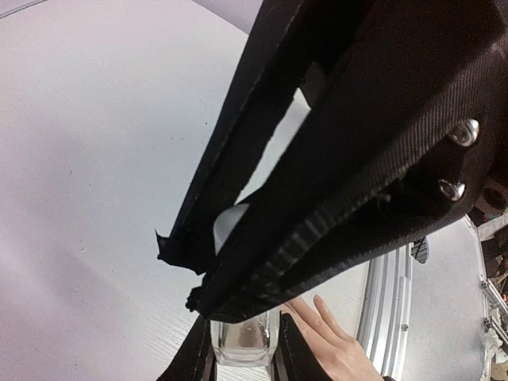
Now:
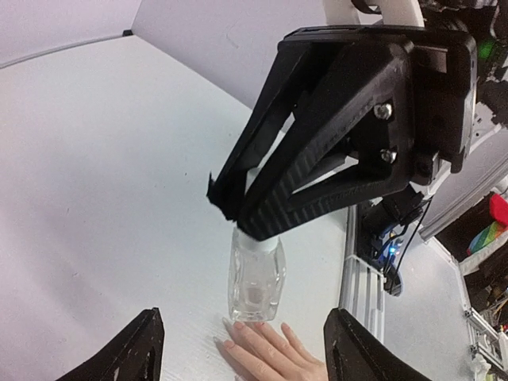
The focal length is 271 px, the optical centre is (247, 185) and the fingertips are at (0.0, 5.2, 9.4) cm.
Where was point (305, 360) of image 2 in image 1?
[339, 338]
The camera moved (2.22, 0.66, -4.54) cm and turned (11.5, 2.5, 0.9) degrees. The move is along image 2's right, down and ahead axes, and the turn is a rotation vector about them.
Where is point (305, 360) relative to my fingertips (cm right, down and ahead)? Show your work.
Same point in image 1: (339, 338)
Lens distortion: too large to triangulate
Depth by eye ~ 25.0 cm
Right of the camera ~ 6.5 cm
Down from the camera ~ 19.2 cm
Offset = (right, down, depth) - fingertips = (6.5, 19.2, 25.0) - (0.0, 5.2, 9.4) = (6.5, 14.0, 15.6) cm
Would closing now pinch that exact spot? no
